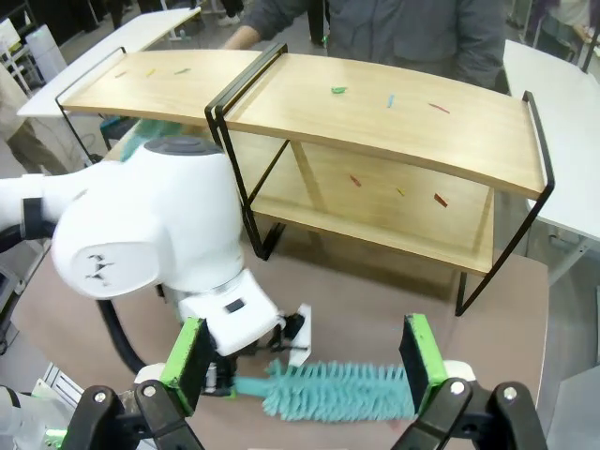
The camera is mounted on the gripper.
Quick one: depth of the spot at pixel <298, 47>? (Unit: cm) 307.9 centimetres
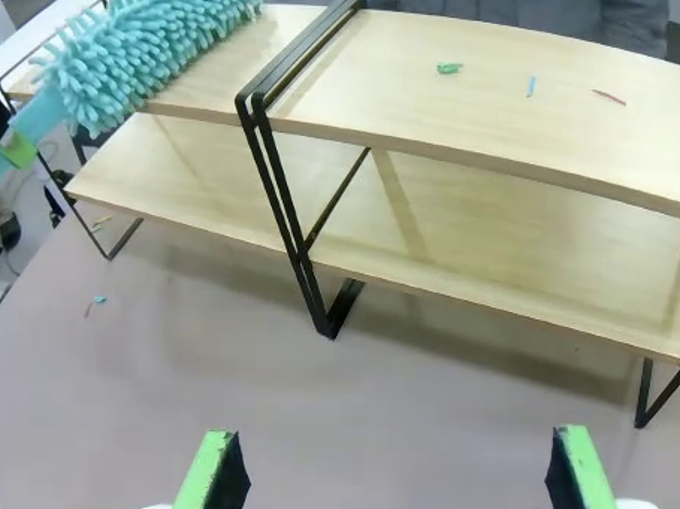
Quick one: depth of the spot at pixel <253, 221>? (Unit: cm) 60.4 centimetres
